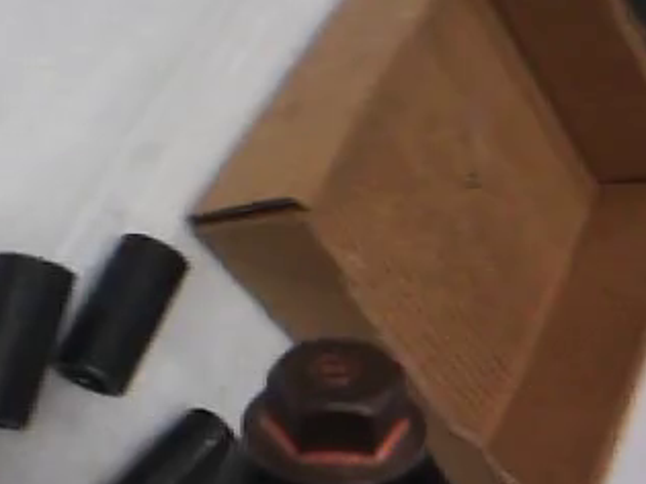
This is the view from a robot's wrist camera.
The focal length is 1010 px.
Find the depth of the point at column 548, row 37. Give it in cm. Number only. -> 35.0
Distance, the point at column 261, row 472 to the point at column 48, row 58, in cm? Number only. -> 15.0
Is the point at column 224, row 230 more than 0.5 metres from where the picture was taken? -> no
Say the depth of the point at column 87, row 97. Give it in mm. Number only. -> 234
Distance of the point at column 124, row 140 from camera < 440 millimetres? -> yes
